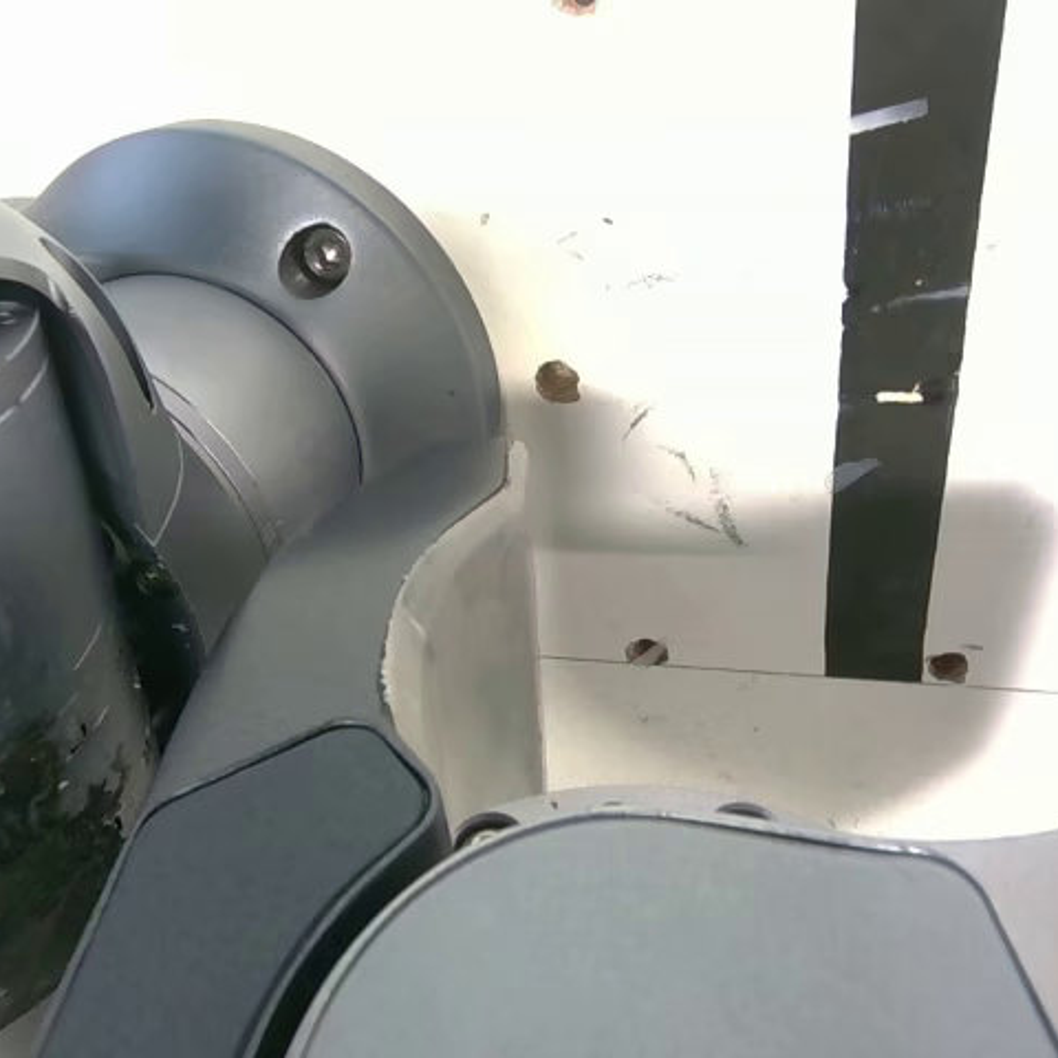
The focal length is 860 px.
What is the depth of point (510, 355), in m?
0.172
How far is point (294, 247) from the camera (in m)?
0.152
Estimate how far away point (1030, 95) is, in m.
0.127
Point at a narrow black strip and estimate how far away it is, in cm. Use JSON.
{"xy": [924, 54], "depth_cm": 12.7}
